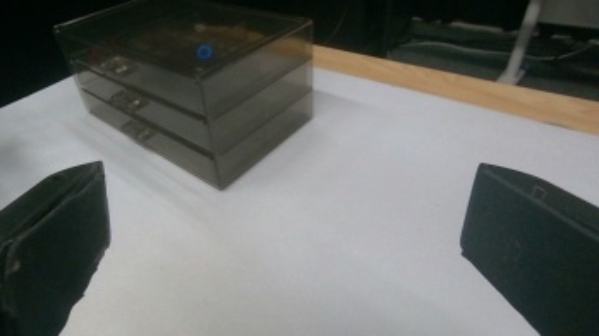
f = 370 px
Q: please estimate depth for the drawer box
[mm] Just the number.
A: 258
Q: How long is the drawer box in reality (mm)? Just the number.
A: 261
